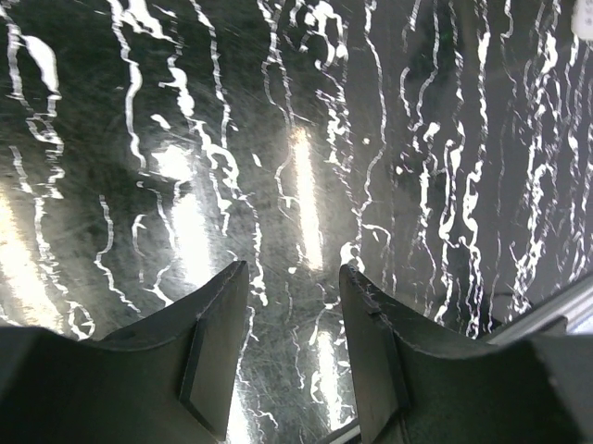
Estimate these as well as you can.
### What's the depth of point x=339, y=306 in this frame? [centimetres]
approximately 34 cm

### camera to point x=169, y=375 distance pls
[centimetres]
approximately 6 cm

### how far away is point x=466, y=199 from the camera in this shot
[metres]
approximately 0.40 m

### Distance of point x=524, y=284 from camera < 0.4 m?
no

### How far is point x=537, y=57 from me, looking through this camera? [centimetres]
approximately 40 cm

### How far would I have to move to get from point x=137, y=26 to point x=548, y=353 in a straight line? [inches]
approximately 10 in

